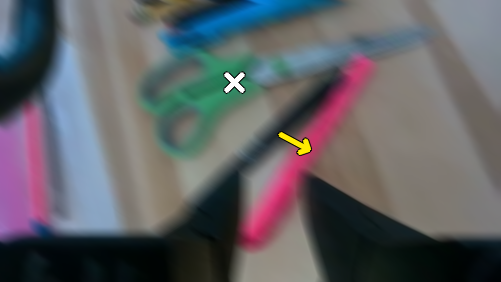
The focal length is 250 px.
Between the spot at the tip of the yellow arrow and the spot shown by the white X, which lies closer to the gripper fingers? The spot at the tip of the yellow arrow
